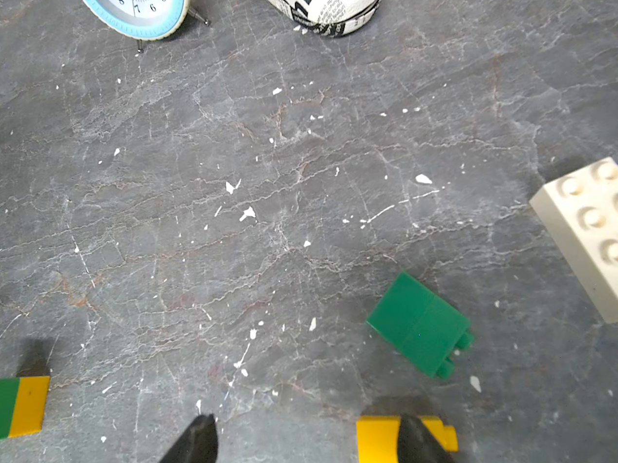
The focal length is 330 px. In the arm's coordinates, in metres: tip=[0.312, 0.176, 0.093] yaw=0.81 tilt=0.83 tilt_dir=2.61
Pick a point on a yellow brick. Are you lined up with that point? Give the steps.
Yellow brick: at (378, 462)
Going straight down, the gripper lands at: (351, 402)
Offset right in the picture ≈ 0.013 m
Offset up in the picture ≈ -0.021 m
Picture right, in the arm's axes = (cos(yaw), sin(yaw)) = (cos(0.81), sin(0.81)) = (0.689, 0.724)
Picture up, in the arm's axes = (-sin(yaw), cos(yaw)) = (-0.724, 0.689)
Move = offset right × picture right + offset up × picture up = 0.013 × (0.689, 0.724) + (-0.021) × (-0.724, 0.689) = (0.024, -0.005) m
Target = tip + move = (0.312, 0.176) + (0.024, -0.005) = (0.336, 0.171) m
Distance to move = √(0.024² + (-0.005)²) = 0.025 m
Lined up (within 0.02 m)? 0.025 ≥ 0.02, so no
